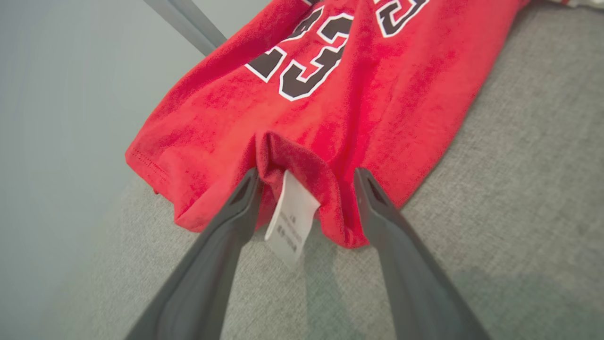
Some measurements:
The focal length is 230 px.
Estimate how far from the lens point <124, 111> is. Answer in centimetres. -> approximately 47.5 cm
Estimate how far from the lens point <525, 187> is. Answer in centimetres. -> approximately 8.7 cm
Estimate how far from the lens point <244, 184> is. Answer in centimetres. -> approximately 9.3 cm
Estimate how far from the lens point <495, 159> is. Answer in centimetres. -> approximately 9.5 cm
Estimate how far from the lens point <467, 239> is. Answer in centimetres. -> approximately 9.0 cm
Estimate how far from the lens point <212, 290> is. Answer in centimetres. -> approximately 6.2 cm
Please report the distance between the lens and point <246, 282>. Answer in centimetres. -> approximately 12.8 cm
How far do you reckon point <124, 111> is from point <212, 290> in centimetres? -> approximately 55.7 cm
